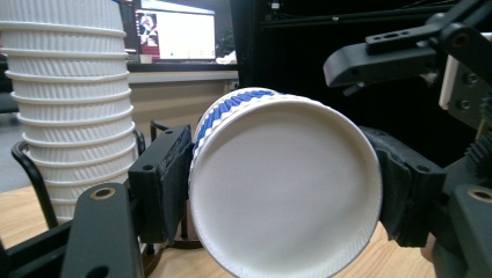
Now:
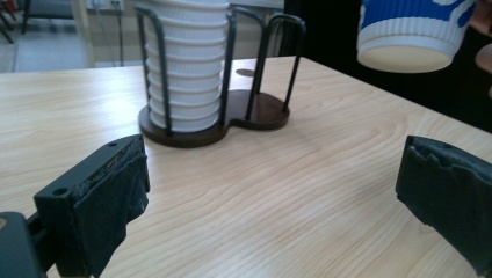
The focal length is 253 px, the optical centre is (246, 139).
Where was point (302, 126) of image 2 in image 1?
hidden
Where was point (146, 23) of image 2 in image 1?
[30, 166]
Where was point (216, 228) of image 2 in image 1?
out of view
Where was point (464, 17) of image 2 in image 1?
moved
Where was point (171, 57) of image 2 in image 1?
[61, 202]
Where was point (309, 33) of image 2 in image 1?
hidden
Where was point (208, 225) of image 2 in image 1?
out of view
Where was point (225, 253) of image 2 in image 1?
out of view
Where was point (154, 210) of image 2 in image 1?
out of view
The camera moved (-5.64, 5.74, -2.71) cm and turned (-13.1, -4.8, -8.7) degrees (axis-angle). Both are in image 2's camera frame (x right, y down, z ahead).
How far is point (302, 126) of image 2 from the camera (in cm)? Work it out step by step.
In image 1: hidden, so can't triangulate
Estimated depth ≈ 35.2 cm
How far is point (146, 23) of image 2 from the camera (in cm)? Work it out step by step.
In image 1: (30, 166)
Lens distortion: small
With the camera's turn undone = (30, 166) rotated by (13.1, 4.8, 8.7) degrees = (64, 78)
Disparity in x = 64 - 146 = -82 px
Pixels from centre = 64 - 246 = -182 px
Depth = (focal length * move right - pixels from centre * move ahead) / disparity = (253 * (-5.64) - (-182) * (-2.71)) / (-82) = (-1426.92 - 493.22) / (-82) = -1920.14 / (-82) = 23.4 cm
